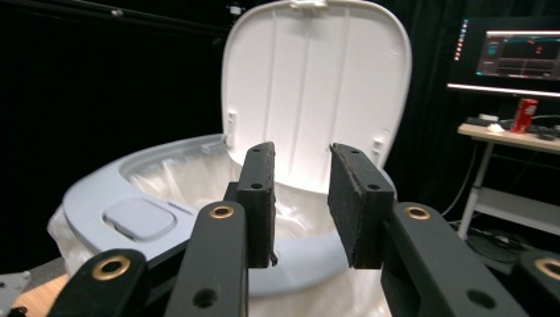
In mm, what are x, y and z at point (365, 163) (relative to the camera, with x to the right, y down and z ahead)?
(28, 2, 93)

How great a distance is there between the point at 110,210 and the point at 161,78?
1.081 m

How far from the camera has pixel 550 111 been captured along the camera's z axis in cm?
139.3

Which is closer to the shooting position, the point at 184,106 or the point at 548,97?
the point at 184,106

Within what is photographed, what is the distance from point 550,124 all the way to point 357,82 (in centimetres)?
173.3

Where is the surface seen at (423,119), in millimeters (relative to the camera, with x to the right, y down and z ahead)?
(947, -256, 1882)

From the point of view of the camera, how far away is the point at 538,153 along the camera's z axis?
4.659 feet

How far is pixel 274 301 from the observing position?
0.109 meters

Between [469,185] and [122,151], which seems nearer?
[122,151]

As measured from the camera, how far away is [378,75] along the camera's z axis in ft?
0.678

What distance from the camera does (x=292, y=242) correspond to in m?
0.128

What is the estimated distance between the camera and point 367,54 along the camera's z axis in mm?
208

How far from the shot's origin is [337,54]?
22.1 centimetres

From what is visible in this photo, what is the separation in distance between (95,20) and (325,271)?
1.075m

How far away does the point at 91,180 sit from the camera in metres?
0.176

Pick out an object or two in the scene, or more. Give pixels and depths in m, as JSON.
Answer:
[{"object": "red can", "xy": [525, 114], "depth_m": 1.180}, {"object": "lid", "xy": [317, 79], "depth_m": 0.234}, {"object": "lit monitor", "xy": [522, 56], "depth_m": 1.360}]

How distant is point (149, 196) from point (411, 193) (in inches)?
83.27

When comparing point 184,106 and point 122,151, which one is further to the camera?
point 184,106
